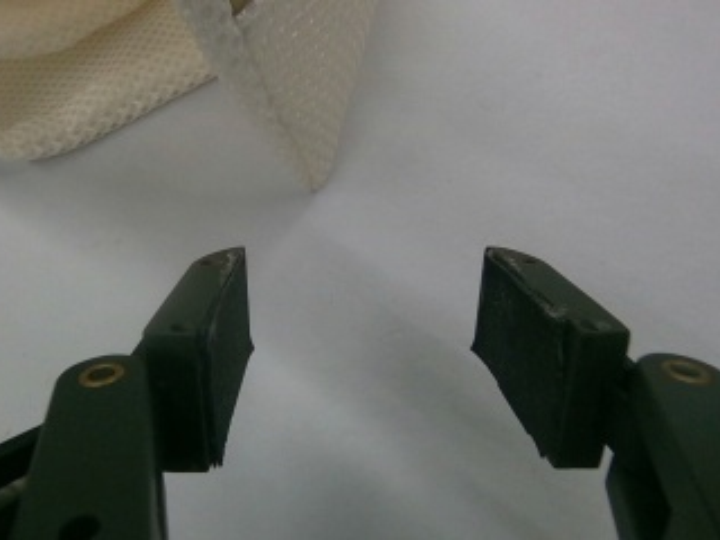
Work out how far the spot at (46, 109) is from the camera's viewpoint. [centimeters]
16.8 cm
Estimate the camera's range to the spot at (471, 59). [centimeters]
18.1 cm
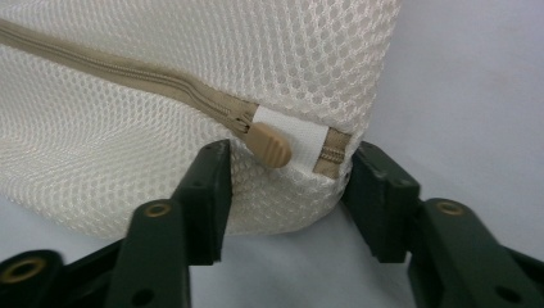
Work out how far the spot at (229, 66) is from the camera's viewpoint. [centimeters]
11.3 cm
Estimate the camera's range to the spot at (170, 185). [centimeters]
11.0 cm
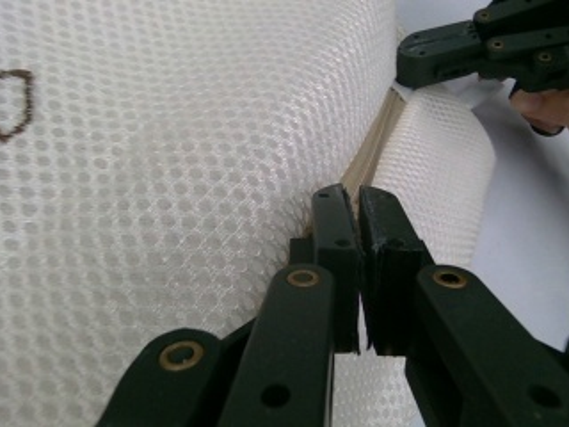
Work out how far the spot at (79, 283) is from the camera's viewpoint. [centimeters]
9.1 cm
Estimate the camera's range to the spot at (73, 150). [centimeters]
11.6 cm
